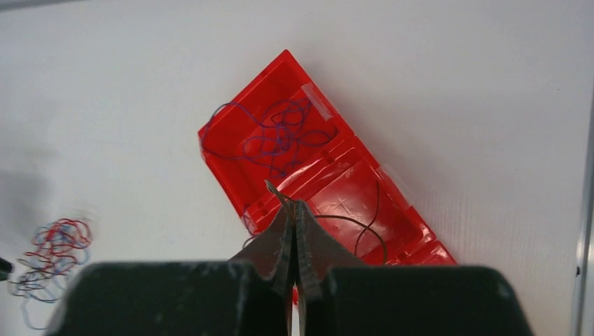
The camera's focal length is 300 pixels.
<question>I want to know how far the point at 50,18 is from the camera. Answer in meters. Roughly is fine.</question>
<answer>0.58m</answer>
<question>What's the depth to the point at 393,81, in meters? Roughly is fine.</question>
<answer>0.36m</answer>
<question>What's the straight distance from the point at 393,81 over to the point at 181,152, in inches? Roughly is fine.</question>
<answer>12in</answer>
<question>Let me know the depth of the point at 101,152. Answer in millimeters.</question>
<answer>517mm</answer>
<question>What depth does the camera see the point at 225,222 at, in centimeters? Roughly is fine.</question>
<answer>43cm</answer>
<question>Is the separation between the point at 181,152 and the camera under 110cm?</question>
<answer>yes</answer>
